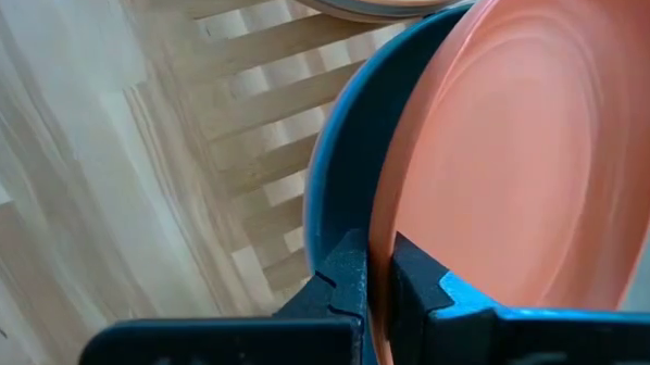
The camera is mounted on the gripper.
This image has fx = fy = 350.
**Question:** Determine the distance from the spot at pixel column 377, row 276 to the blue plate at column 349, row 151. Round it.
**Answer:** ~7cm

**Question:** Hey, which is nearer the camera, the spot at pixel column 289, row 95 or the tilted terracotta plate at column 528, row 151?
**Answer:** The tilted terracotta plate at column 528, row 151

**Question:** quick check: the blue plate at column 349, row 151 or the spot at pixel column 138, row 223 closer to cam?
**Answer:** The blue plate at column 349, row 151

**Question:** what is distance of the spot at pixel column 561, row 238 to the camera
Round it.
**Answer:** ~17cm

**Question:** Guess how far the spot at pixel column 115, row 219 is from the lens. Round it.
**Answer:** ~31cm

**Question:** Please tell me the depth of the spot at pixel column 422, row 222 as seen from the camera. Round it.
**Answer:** ~12cm

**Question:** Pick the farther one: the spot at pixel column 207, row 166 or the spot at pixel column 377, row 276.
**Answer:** The spot at pixel column 207, row 166

